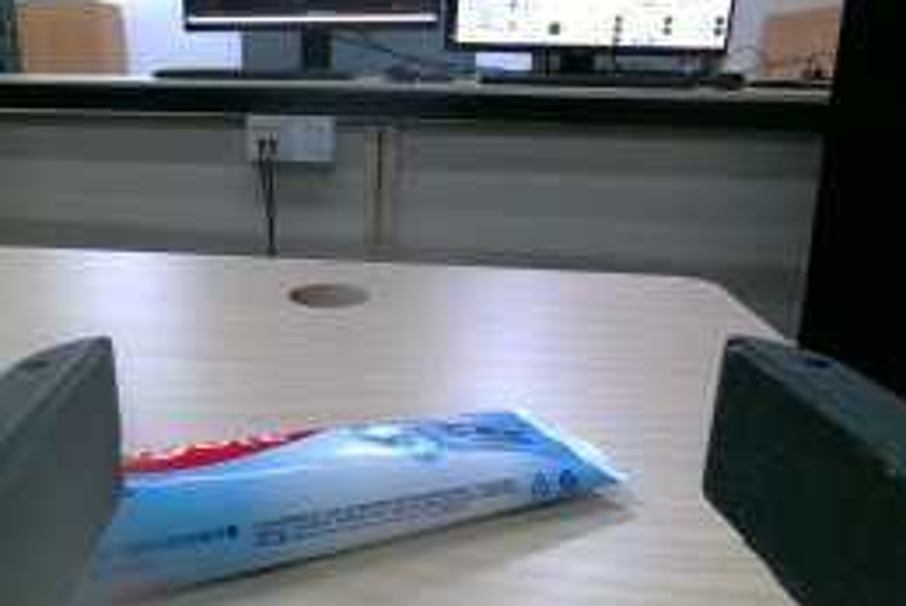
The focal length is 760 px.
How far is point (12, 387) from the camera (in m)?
0.082
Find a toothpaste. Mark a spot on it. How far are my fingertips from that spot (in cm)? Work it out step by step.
Where the fingertips would meet: at (408, 372), depth ≈ 11.2 cm
Toothpaste: at (253, 502), depth ≈ 20.2 cm
Ahead = object depth - fingertip depth = 20.2 - 11.2 = 9.0 cm
Right of the fingertips ≈ -3.4 cm
Down from the fingertips ≈ 4.0 cm
Distance = sqrt(ahead^2 + right^2 + down^2) = sqrt(9.0^2 + (-3.4)^2 + 4.0^2) = 10.4 cm
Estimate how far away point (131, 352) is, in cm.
37.1
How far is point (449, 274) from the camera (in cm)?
50.6
